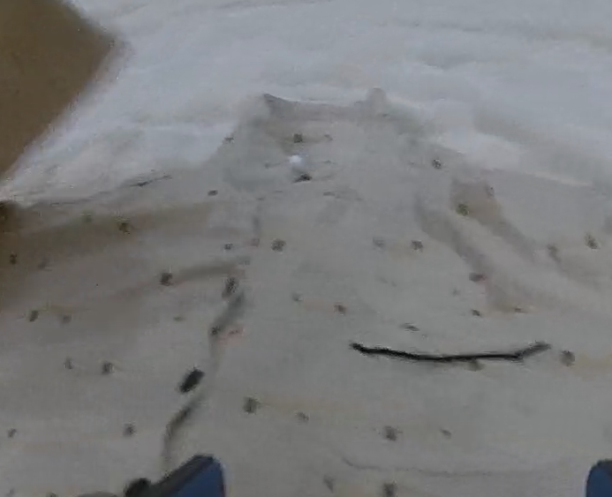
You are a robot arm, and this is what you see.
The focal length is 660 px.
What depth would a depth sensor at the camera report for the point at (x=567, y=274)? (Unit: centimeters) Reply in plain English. Close to 36.3 centimeters.
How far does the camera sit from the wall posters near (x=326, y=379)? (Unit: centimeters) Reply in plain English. I'd need a view that shows the wall posters, and this one doesn't.
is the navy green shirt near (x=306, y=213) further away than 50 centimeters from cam I can't see the navy green shirt here.
